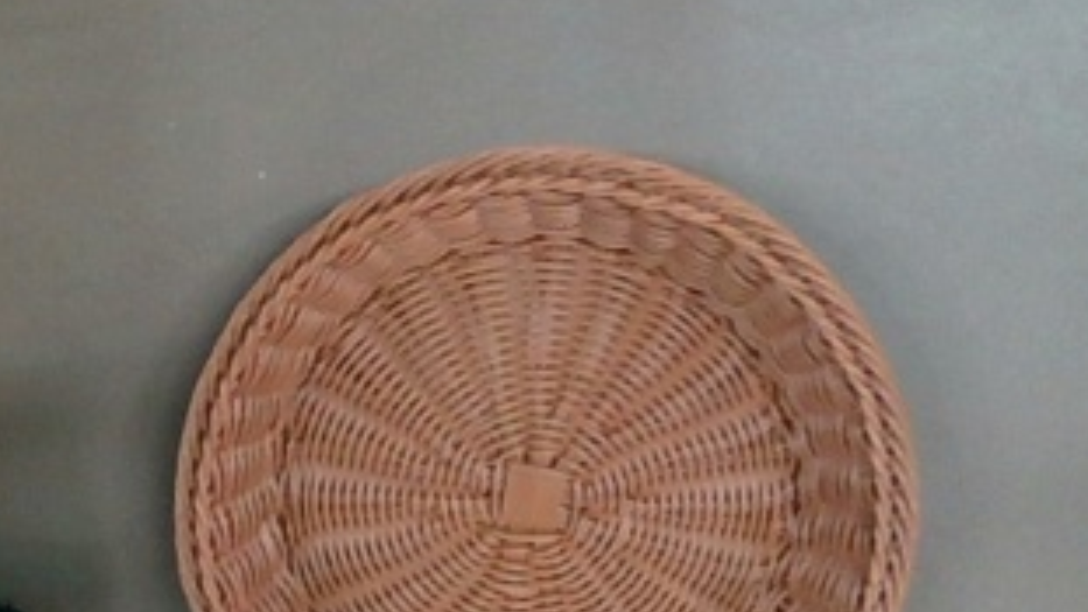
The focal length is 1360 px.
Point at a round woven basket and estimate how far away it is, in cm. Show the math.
Pixel: (547, 480)
Endpoints: (180, 505), (914, 505)
Apparent size = 914 - 180 = 734 px
True size ≈ 29.0 cm
Depth = focal length × true size / apparent size = 1360 × 29.0 / 734 = 53.7 cm
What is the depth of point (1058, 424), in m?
0.571
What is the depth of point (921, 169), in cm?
55.6
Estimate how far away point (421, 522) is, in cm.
58.7
